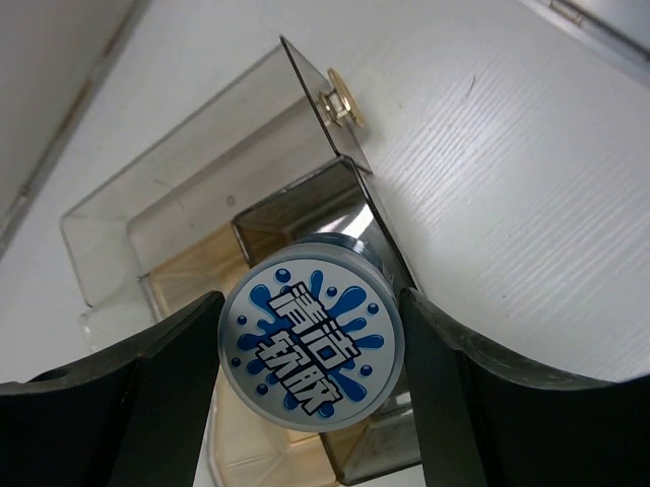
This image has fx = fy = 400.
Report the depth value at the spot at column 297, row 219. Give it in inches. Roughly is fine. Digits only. 11
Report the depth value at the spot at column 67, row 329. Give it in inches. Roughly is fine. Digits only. 16
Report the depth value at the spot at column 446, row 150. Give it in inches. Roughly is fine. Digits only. 10
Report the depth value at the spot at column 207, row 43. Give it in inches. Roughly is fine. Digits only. 13
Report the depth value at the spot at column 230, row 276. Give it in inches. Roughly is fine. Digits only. 12
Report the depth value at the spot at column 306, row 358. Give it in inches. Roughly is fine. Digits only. 5
